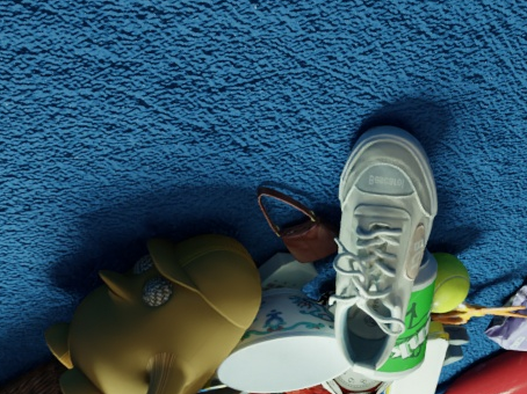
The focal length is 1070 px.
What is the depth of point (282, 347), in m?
1.063
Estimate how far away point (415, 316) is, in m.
1.063
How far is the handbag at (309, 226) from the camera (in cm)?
101.1
